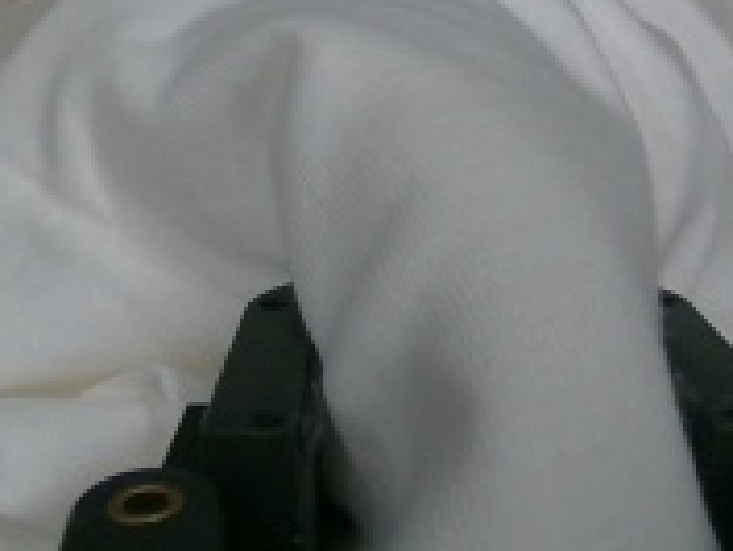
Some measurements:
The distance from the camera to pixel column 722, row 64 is 24.5 centimeters.
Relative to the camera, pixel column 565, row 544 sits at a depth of 6.0 centimeters.
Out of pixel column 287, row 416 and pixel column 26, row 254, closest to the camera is pixel column 287, row 416.
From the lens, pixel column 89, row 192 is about 10.6 centimeters away.
